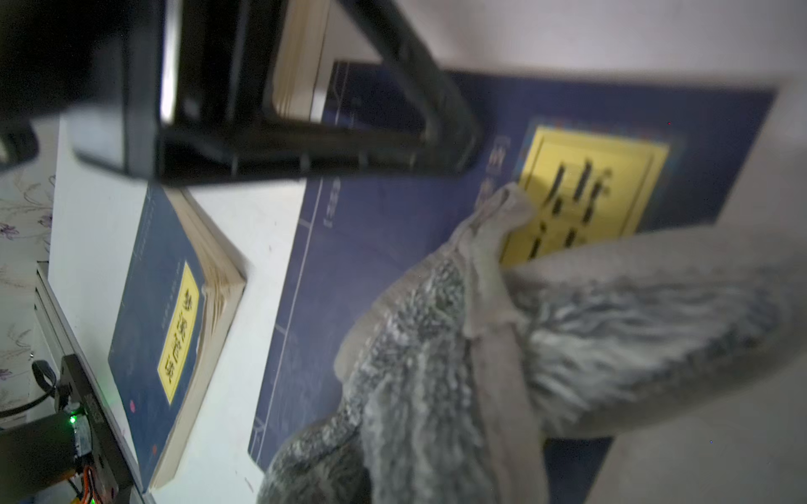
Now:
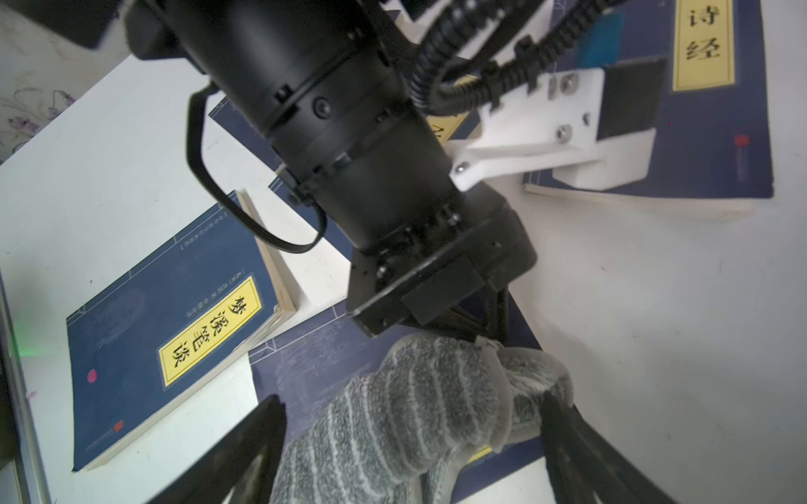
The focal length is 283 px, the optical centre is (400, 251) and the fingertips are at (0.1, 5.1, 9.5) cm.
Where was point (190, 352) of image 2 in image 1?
[174, 364]
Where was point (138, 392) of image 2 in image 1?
[157, 413]
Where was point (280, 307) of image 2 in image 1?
[214, 286]
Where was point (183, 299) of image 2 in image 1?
[155, 311]
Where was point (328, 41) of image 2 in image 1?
out of view
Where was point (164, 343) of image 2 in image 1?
[158, 361]
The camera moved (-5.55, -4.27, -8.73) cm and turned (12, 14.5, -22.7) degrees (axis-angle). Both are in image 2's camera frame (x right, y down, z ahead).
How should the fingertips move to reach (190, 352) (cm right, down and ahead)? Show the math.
In image 1: (174, 364)
Lens distortion: small
With the camera's turn undone = (174, 364) rotated by (-12, -14.5, 22.7) degrees = (-68, 328)
Shift in x = -68 − 190 = -258 px
Pixels from centre = -68 − 400 = -468 px
Depth = (focal length × move right − pixels from centre × move ahead) ÷ shift = (283 × (-5.55) − (-468) × (-8.73)) ÷ (-258) = (-1570.65 − 4085.64) ÷ (-258) = -5656.29 ÷ (-258) = 21.9 cm
Right of the camera ≈ -16.3 cm
Down from the camera ≈ 7.3 cm
Offset = (right, down, depth) − fingertips = (-16.3, 7.3, 21.9) − (0.1, 5.1, 9.5) = (-16.4, 2.2, 12.4) cm
Between the fingers? no
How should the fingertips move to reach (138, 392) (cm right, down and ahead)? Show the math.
In image 1: (157, 413)
Lens distortion: small
With the camera's turn undone = (157, 413) rotated by (-12, -14.5, 22.7) degrees = (-160, 394)
Shift in x = -160 − 138 = -298 px
Pixels from centre = -160 − 400 = -560 px
Depth = (focal length × move right − pixels from centre × move ahead) ÷ shift = (283 × (-5.55) − (-560) × (-8.73)) ÷ (-298) = (-1570.65 − 4888.8) ÷ (-298) = -6459.45 ÷ (-298) = 21.7 cm
Right of the camera ≈ -20.2 cm
Down from the camera ≈ 10.1 cm
Offset = (right, down, depth) − fingertips = (-20.2, 10.1, 21.7) − (0.1, 5.1, 9.5) = (-20.3, 5.0, 12.2) cm
Between the fingers? no
